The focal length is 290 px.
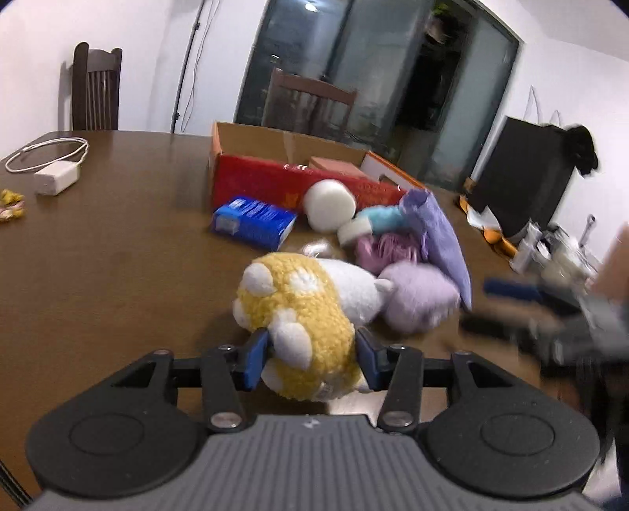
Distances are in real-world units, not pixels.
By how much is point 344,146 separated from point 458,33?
303.5cm

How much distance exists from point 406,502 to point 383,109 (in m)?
2.43

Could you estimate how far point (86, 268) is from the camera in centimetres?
19.4

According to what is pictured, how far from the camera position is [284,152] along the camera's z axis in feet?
1.74

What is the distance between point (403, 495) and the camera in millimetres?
37

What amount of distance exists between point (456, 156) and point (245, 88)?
6.489 feet

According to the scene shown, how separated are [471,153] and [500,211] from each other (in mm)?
2284

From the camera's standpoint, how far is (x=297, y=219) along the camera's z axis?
367mm

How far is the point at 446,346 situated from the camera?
0.813ft

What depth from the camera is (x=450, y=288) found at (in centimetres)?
26.5

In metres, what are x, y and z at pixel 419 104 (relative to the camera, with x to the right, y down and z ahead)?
(1.073, -1.611, 2.553)

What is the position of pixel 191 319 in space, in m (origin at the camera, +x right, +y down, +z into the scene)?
(-0.087, 0.040, 0.195)

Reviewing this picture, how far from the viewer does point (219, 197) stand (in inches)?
12.55

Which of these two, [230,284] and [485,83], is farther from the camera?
[485,83]

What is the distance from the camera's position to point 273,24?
146.4 centimetres

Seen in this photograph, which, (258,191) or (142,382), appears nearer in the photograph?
(142,382)

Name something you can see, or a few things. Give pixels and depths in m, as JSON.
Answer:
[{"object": "box", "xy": [252, 138], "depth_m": 0.492}, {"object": "plush", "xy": [299, 311], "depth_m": 0.143}]

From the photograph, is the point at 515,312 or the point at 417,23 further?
the point at 417,23
